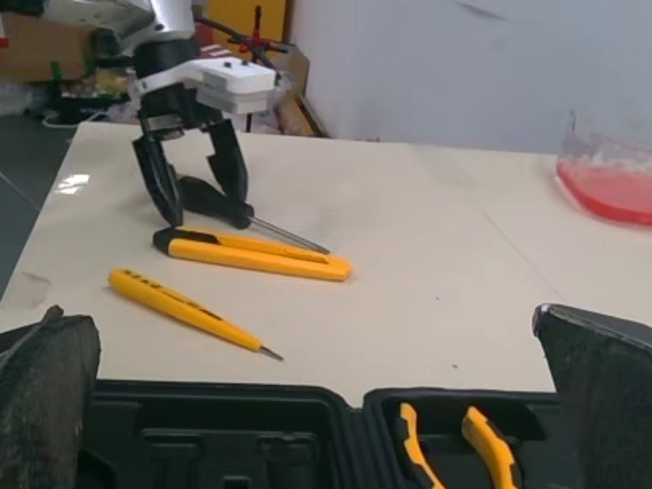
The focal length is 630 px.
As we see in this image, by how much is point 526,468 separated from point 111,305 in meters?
0.258

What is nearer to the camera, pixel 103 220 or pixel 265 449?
pixel 265 449

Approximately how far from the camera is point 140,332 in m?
0.372

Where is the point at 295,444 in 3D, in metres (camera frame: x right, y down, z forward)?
(-0.015, 0.092, 0.288)

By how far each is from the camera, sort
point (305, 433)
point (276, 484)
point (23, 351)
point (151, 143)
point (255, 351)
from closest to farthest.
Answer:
point (23, 351), point (276, 484), point (305, 433), point (255, 351), point (151, 143)

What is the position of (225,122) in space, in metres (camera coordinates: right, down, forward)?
(-0.082, -0.098, 0.506)

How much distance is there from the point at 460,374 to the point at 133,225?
270 millimetres

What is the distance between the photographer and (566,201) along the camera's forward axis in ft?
2.231

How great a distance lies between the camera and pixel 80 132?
64.7 cm

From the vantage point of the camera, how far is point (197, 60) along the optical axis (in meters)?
0.465

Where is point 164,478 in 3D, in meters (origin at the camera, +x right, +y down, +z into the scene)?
(-0.070, 0.100, 0.262)

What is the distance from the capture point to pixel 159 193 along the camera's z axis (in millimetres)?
472

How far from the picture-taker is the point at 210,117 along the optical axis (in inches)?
19.06

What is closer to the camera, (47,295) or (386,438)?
(386,438)

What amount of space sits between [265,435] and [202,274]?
17.2 centimetres

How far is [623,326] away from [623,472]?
0.70 inches

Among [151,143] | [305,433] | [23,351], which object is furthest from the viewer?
[151,143]

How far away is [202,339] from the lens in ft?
1.233

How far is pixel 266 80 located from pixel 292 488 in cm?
30.1

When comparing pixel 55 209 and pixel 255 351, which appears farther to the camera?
pixel 55 209

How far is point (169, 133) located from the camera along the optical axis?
1.577 ft

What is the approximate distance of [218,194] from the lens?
517 mm

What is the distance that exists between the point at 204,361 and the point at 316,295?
0.110m
